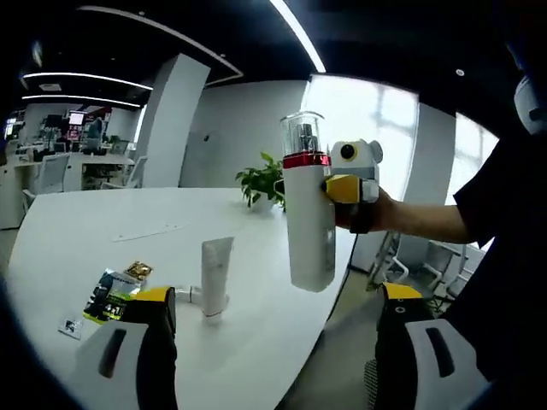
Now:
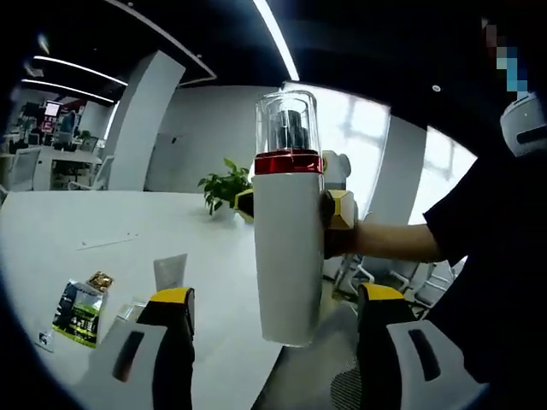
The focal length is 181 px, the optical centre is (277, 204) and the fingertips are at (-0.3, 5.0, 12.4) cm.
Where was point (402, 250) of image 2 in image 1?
[432, 230]
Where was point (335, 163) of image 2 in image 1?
[365, 150]
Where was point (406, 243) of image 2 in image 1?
[436, 223]
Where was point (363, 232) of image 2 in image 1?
[397, 210]
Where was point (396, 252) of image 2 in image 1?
[427, 231]
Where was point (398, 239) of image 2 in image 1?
[429, 218]
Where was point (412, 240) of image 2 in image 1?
[442, 220]
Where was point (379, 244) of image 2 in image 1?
[411, 223]
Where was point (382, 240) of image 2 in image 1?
[414, 219]
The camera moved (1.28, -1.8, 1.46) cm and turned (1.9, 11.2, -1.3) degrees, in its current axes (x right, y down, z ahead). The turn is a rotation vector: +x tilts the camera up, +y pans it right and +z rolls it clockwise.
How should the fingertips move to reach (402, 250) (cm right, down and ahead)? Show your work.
Match in image 1: (432, 230)
Lens distortion: too large to triangulate
Depth by eye ≈ 23.4 cm
Right of the camera ≈ 20.1 cm
Down from the camera ≈ 7.4 cm
From the fingertips = (right, down, depth) − fingertips = (20.1, 7.4, 23.4) − (-0.3, 5.0, 12.4) = (20.4, 2.4, 11.0) cm
Between the fingers? no
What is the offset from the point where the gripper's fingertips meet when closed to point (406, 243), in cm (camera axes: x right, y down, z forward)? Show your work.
Match in image 1: (436, 223)
Lens distortion: too large to triangulate
Depth by eye ≈ 23.2 cm
Right of the camera ≈ 20.8 cm
Down from the camera ≈ 6.3 cm
From the fingertips = (right, down, depth) − fingertips = (20.8, 6.3, 23.2) − (-0.3, 5.0, 12.4) = (21.1, 1.3, 10.8) cm
Between the fingers? no
